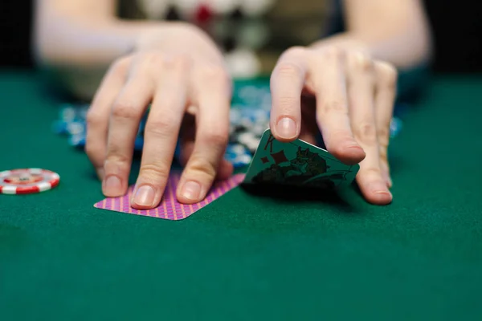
the playing card located at <169, 199> camera depth - 47.3 cm
the spot at <191, 123> depth from viewpoint - 52.0 cm
camera-to-king face card located at <297, 165> distance - 46.4 cm
the spot at <275, 230> observed depth - 43.2 cm
depth at the spot at <135, 217> - 44.4 cm
the spot at <312, 251> camera distance - 40.9 cm
the king face card located at <297, 165> distance from the playing card located at <169, 199> - 8.3 cm
